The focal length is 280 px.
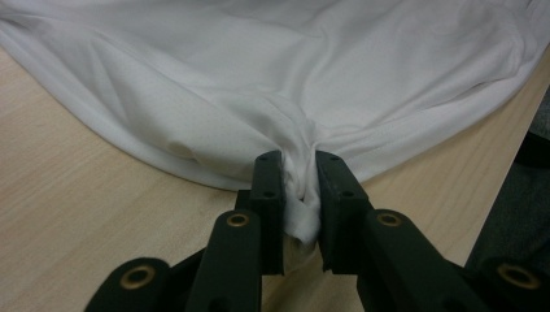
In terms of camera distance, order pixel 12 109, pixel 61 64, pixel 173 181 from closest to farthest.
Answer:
pixel 173 181 → pixel 12 109 → pixel 61 64

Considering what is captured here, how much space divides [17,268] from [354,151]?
14.5cm

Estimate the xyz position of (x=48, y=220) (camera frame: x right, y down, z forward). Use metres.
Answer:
(-0.091, 0.026, 0.112)

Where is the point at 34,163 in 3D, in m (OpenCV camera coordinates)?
(-0.108, 0.003, 0.125)

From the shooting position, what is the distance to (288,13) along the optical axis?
0.189m

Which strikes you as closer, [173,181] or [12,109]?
[173,181]

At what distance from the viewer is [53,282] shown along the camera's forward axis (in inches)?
3.94

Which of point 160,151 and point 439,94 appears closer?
point 160,151

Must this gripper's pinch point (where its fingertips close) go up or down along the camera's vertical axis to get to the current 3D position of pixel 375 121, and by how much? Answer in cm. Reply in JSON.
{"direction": "up", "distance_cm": 2.7}

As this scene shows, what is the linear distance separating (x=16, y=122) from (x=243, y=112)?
110 millimetres

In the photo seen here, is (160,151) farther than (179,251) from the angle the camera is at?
Yes

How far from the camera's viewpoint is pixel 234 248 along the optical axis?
0.061 metres

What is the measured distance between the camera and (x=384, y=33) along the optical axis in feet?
0.649

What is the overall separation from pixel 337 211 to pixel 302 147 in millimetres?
52

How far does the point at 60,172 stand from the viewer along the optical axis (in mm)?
124

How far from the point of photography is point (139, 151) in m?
0.125

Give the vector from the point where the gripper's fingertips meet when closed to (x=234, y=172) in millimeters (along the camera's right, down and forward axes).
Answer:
(-28, 0, 10)

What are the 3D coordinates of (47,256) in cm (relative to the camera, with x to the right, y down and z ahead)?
(-8.5, 3.8, 10.5)

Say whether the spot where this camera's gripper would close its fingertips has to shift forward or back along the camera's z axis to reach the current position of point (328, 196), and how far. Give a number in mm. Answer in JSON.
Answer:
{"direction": "back", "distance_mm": 31}

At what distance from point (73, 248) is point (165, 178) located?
1.66 inches

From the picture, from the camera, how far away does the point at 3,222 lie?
4.35 inches

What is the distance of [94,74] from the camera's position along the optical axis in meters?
0.154

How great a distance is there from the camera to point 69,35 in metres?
0.165

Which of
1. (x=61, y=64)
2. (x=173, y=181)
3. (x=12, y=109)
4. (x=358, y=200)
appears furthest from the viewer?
(x=61, y=64)

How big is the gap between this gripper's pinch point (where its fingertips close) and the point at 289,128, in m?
0.027

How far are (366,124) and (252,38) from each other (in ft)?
0.295

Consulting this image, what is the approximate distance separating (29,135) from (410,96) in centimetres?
20.7
